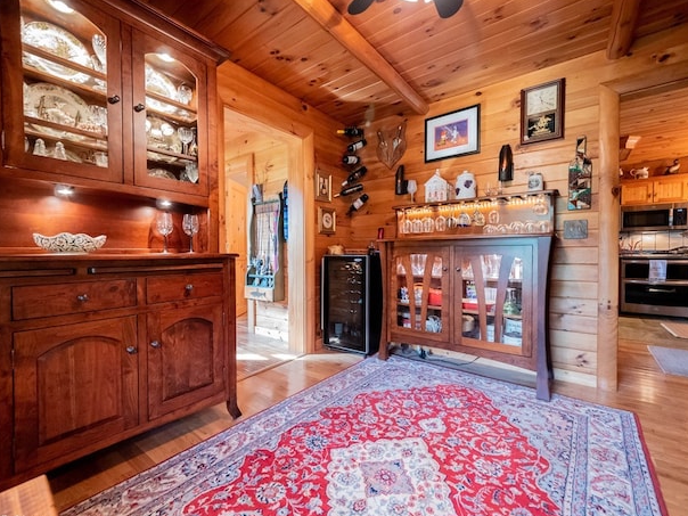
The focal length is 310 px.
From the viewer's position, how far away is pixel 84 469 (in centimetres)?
139

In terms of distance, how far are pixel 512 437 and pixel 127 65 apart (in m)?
2.81

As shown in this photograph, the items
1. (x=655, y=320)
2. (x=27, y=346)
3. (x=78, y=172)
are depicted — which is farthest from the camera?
(x=655, y=320)

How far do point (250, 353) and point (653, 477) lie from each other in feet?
9.40

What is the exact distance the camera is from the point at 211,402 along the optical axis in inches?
67.7

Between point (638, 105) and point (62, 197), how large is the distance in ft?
16.1

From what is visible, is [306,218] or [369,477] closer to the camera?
[369,477]

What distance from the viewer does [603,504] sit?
1.22 meters

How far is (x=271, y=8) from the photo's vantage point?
1.82 meters

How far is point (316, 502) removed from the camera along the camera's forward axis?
1.20 metres

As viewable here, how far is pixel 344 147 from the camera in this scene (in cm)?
355

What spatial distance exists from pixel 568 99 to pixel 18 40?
3349 millimetres

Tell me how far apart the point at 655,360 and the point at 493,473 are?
2.62 metres

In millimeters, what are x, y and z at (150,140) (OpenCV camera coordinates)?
(-1110, -673, 1733)

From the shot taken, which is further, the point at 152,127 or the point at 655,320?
the point at 655,320

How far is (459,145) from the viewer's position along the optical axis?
2911 mm

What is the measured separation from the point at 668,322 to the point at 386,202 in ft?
14.7

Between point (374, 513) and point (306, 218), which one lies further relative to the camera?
point (306, 218)

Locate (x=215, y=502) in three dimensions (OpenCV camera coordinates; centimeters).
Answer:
(-51, 97, 120)

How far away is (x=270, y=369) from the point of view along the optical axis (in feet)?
8.59

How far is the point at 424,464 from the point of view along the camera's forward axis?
142 cm

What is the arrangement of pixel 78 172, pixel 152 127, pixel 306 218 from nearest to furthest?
1. pixel 78 172
2. pixel 152 127
3. pixel 306 218

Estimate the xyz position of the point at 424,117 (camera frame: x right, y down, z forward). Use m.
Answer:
(0.81, -1.42, 3.12)
